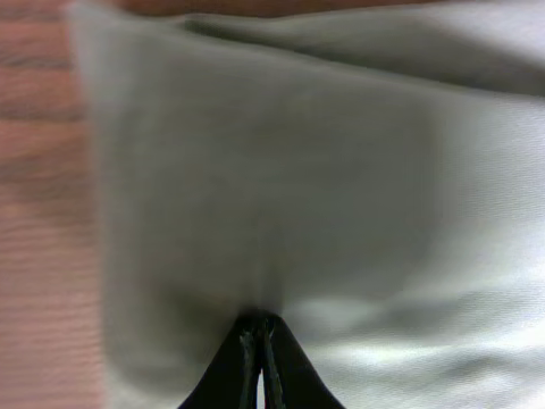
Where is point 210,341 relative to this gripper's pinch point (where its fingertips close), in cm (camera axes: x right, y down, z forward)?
(-1.7, 1.3, 3.1)

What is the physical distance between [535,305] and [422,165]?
6.4 cm

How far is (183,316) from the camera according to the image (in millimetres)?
123

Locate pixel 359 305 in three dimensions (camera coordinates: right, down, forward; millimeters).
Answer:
(29, 33, 123)

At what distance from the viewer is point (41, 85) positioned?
10.6 centimetres

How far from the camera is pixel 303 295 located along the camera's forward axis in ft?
0.402

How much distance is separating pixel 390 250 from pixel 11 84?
12.6 cm

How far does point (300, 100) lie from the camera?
109 mm

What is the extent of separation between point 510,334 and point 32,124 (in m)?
0.171

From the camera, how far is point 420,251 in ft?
0.396

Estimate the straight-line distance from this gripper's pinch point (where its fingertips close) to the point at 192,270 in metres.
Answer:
0.035

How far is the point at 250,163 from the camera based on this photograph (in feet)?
0.367

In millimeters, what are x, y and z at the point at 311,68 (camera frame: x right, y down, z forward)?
(11, -39, 107)

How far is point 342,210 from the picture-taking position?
0.117m

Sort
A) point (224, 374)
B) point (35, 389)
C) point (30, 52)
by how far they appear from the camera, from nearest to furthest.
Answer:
point (224, 374)
point (30, 52)
point (35, 389)

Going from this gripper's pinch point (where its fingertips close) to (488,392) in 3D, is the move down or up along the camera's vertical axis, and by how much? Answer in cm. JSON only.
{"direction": "down", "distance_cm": 3.4}

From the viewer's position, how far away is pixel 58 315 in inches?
4.71

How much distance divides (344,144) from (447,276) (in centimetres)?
5.6

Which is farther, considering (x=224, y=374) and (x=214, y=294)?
(x=214, y=294)

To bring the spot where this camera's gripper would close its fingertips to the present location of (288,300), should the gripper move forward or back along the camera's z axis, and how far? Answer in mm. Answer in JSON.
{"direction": "forward", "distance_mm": 28}

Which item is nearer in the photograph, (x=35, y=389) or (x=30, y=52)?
(x=30, y=52)

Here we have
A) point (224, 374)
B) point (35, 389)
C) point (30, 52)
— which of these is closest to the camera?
point (224, 374)

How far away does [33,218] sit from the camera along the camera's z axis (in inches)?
4.45

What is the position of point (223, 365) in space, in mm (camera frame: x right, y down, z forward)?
(-9, 29, 66)

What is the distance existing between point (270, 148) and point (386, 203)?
0.133 feet

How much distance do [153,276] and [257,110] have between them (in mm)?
63
